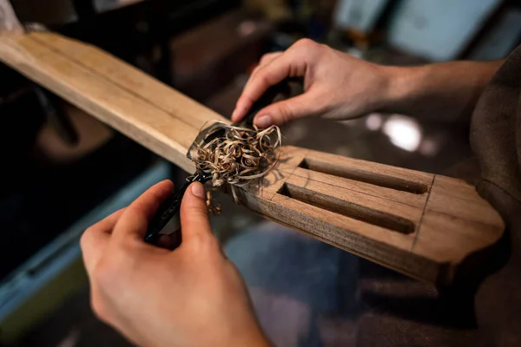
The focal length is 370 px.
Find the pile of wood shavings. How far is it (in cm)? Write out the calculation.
Pixel: (238, 155)
Opposite edges: (197, 168), (280, 142)
Apparent size = sqrt((280 - 197)^2 + (168 - 142)^2) = 87 px
True size ≈ 7.7 cm
Distance from the camera = focal length * true size / apparent size = 370 * 7.7 / 87 = 32.7 cm
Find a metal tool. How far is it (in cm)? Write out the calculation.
Pixel: (206, 135)
Opposite edges: (147, 241), (284, 80)
Apparent size = sqrt((284 - 147)^2 + (241 - 80)^2) = 211 px
True size ≈ 18.7 cm
Distance from the camera = focal length * true size / apparent size = 370 * 18.7 / 211 = 32.8 cm
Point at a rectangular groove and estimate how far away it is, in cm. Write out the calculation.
Pixel: (349, 209)
Opposite edges: (281, 188), (413, 228)
Apparent size = sqrt((413 - 281)^2 + (228 - 188)^2) = 138 px
True size ≈ 11.4 cm
Distance from the camera = focal length * true size / apparent size = 370 * 11.4 / 138 = 30.6 cm
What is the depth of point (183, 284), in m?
0.260
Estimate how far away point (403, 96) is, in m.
0.443
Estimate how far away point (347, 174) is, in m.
0.340
